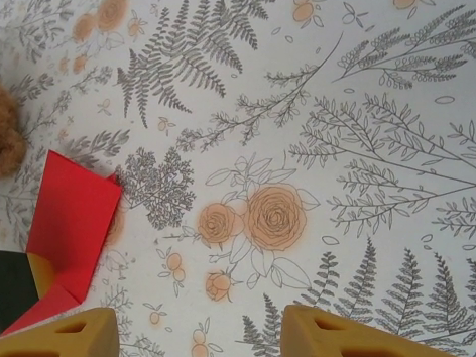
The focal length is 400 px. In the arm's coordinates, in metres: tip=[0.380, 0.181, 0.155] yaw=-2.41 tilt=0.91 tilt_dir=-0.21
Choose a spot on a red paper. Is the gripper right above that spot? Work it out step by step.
Red paper: at (77, 205)
Spot straight below the gripper: (365, 298)
Error right in the image ≈ -0.219 m
Error up in the image ≈ 0.070 m
Image right, in the arm's axes = (cos(yaw), sin(yaw)) = (cos(-2.41), sin(-2.41)) = (-0.744, -0.668)
Image up, in the arm's axes = (-sin(yaw), cos(yaw)) = (0.668, -0.744)
Move = error right * image right + error up * image up = -0.219 * (-0.744, -0.668) + 0.070 * (0.668, -0.744) = (0.210, 0.094) m
New position = tip + move = (0.380, 0.181) + (0.210, 0.094) = (0.590, 0.275) m
Length of the move = sqrt(0.210^2 + 0.094^2) = 0.230 m
Lined up (within 0.02 m)? 0.230 >= 0.02, so no
